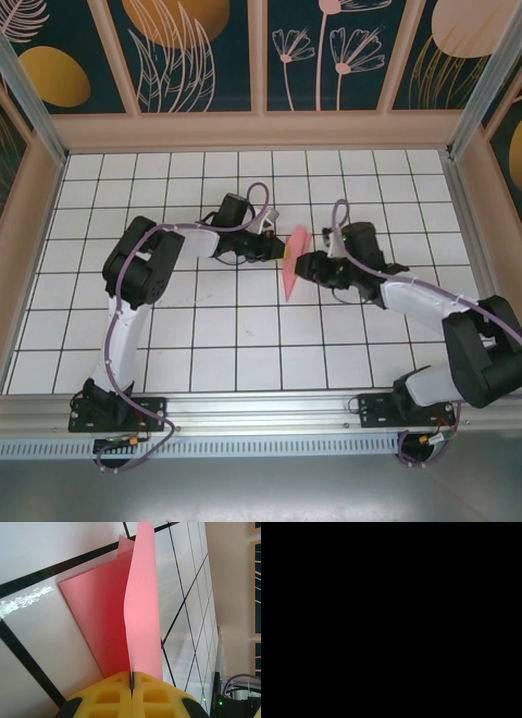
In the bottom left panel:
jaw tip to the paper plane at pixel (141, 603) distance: 5 cm
